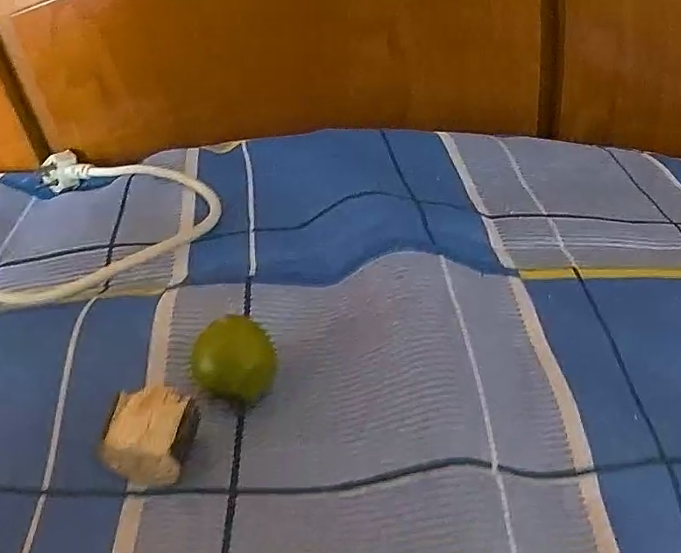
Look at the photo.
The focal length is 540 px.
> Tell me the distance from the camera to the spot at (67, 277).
0.269 metres
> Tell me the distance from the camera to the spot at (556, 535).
0.154 metres
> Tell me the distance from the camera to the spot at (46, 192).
0.369 metres
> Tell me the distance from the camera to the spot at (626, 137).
0.399 metres
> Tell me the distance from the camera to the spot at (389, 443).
0.182 metres
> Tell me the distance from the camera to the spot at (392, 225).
0.264 metres
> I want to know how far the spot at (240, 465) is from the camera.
0.181 metres
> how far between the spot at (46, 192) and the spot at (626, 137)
0.462 metres
